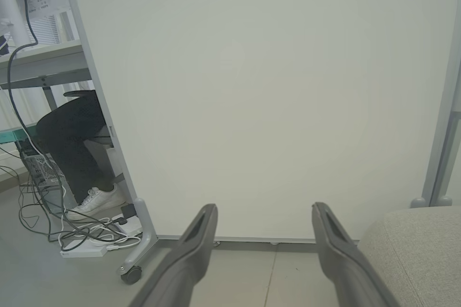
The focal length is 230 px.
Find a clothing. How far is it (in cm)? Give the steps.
Pixel: (70, 125)
Opposite edges: (62, 105), (96, 185)
Size in the image = √((96 − 62)² + (185 − 105)²) = 87 px
Real size ≈ 43.3 cm
Distance = focal length × real size ÷ size in the image = 230 × 43.3 ÷ 87 = 114.5 cm
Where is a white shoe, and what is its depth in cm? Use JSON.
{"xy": [100, 200], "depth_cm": 126.4}
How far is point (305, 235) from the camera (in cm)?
79.7
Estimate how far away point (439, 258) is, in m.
0.309
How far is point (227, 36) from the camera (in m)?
0.578
